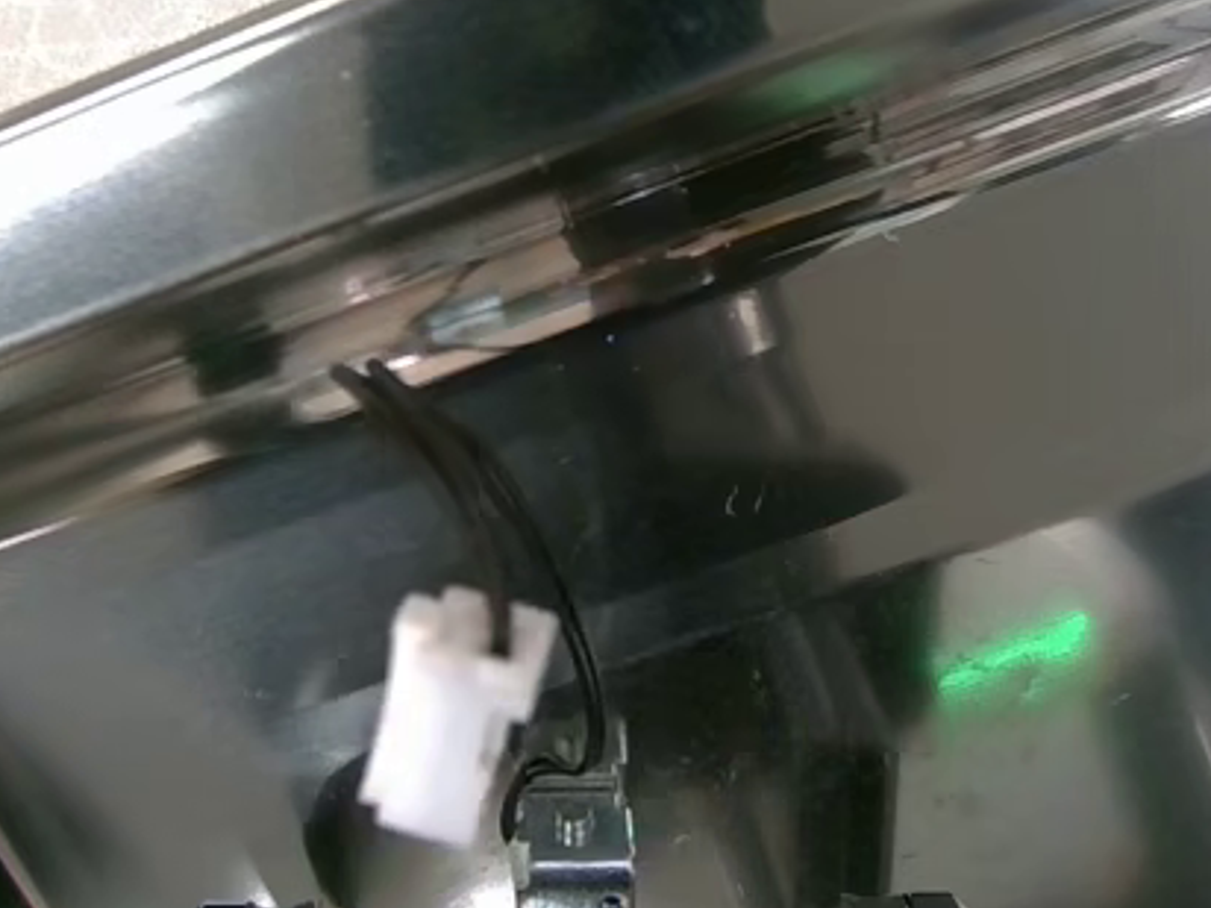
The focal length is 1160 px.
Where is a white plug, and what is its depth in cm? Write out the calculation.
Pixel: (445, 712)
Edge pixels: (386, 697), (508, 730)
Size in the image = √((508 − 386)² + (730 − 697)²) = 126 px
Real size ≈ 1.1 cm
Distance = focal length × real size ÷ size in the image = 1160 × 1.1 ÷ 126 = 10.1 cm
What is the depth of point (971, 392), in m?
0.097
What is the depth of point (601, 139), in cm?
6.2
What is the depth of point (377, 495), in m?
0.098
